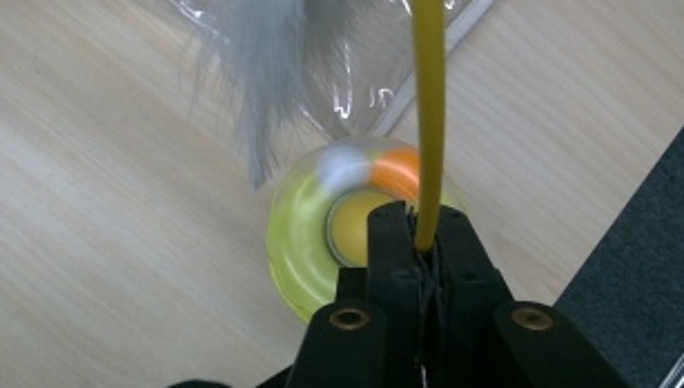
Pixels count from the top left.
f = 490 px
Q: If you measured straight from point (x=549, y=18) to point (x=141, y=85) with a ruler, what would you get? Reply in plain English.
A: The 3D distance between point (x=549, y=18) and point (x=141, y=85) comes to 26 centimeters.
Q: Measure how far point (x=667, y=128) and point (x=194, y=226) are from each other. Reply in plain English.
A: The distance separating point (x=667, y=128) and point (x=194, y=226) is roughly 31 centimeters.
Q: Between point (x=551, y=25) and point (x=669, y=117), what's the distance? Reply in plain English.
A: In the real scene, point (x=551, y=25) and point (x=669, y=117) are separated by 10 centimeters, point to point.
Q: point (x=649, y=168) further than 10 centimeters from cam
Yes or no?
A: yes
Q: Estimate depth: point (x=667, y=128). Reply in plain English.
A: Point (x=667, y=128) is at a depth of 31 centimeters.
